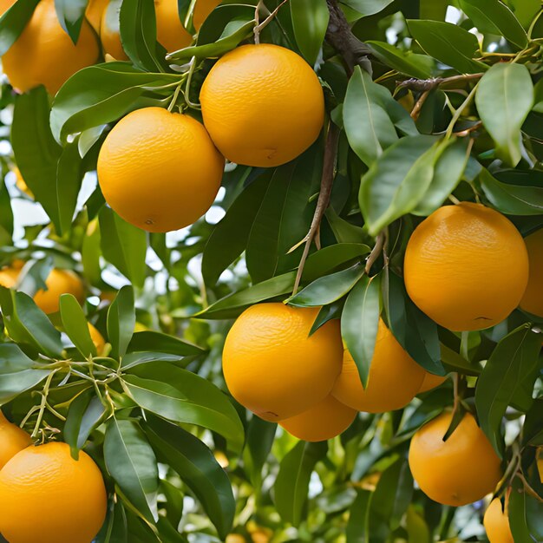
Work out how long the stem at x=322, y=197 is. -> 11.0 centimeters.
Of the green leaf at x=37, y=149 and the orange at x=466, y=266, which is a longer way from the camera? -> The green leaf.
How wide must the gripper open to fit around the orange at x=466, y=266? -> 7.2 centimeters.
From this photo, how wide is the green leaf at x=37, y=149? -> 3.3 centimeters.
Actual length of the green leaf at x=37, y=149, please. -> 10.5 centimeters.
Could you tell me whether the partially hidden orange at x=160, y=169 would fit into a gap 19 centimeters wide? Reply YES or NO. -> YES.
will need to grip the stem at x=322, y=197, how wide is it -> 0.7 centimeters.
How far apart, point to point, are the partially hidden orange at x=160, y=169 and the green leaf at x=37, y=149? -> 21.2 centimeters.
